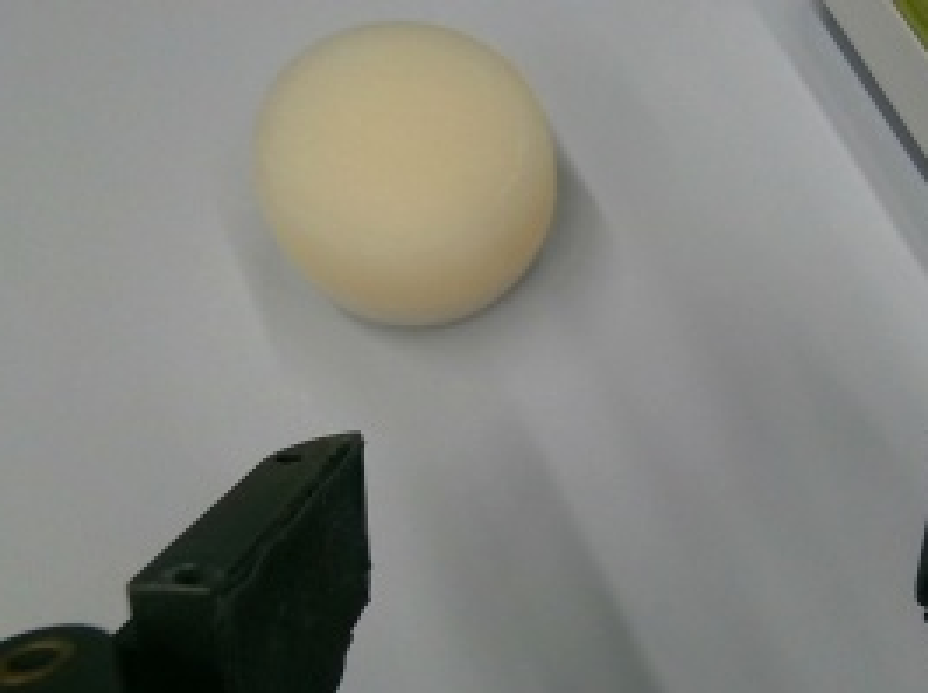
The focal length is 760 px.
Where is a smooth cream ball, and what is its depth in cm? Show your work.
Pixel: (404, 131)
Opposite edges: (257, 173), (555, 173)
Span in the image = 555 - 257 = 298 px
Physical span ≈ 6.3 cm
Distance from the camera = focal length · physical span / span in the image = 760 · 6.3 / 298 = 16.1 cm
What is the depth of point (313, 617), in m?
0.078
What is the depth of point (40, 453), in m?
0.171
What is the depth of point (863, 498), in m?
0.178
